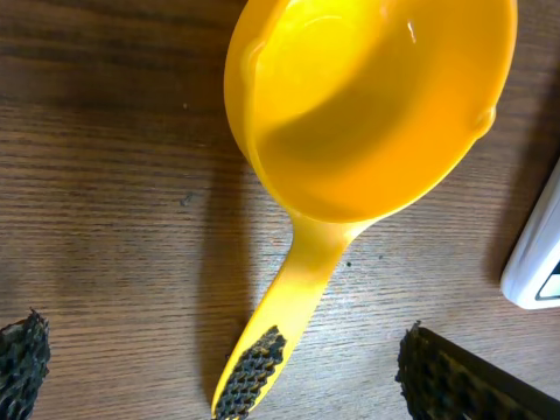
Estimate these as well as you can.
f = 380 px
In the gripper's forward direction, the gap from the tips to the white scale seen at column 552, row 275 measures 6 cm.
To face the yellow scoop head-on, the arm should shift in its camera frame up.
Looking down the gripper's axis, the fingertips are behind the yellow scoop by 4 cm.
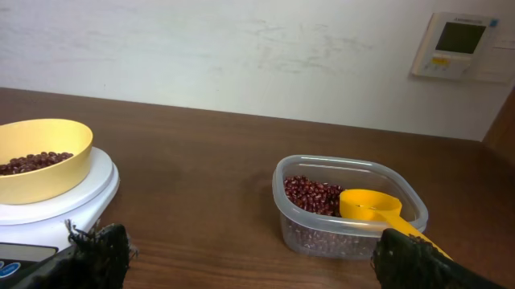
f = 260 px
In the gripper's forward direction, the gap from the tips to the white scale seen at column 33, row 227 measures 13 cm.
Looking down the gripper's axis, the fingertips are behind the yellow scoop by 19 cm.
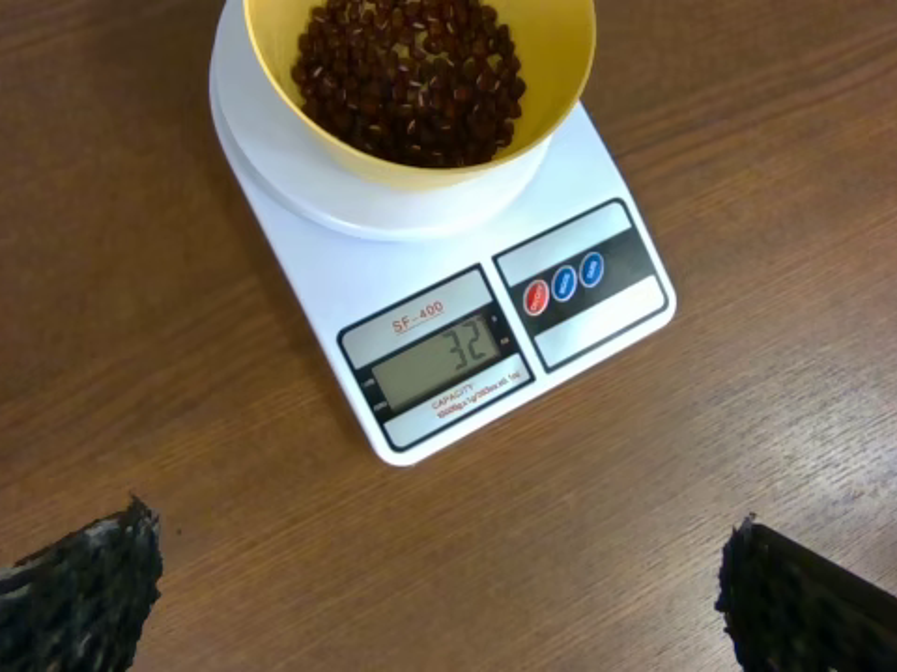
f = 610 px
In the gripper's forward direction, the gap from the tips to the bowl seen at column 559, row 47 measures 18 cm.
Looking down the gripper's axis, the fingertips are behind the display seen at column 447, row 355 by 15 cm.
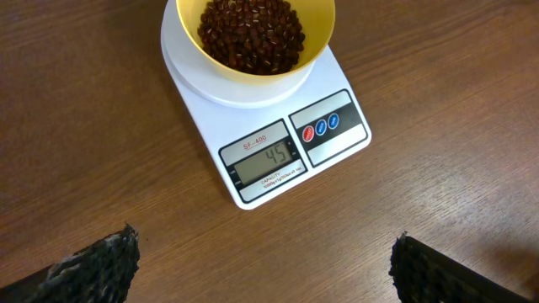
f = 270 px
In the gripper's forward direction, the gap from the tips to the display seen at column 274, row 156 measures 16 cm.
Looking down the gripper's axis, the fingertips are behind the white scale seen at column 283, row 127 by 17 cm.
